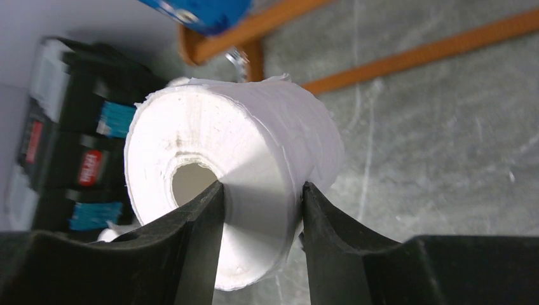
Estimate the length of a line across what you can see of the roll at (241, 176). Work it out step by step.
Actual size: about 9.9 cm
Edges: (136, 112), (299, 212)
Size in the image = sqrt((299 - 136)^2 + (212 - 112)^2) = 191 px
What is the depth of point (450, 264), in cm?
3.1
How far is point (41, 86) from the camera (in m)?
0.515
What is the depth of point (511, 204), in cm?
29.8
